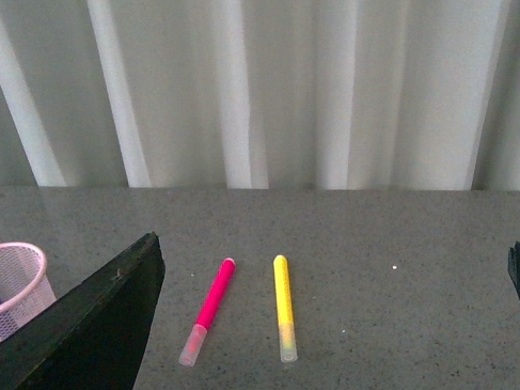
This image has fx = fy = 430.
Do you know how far the fingertips are from the pink pen @ (210, 307)?
1) 377 mm
2) 762 mm

1) 377 mm

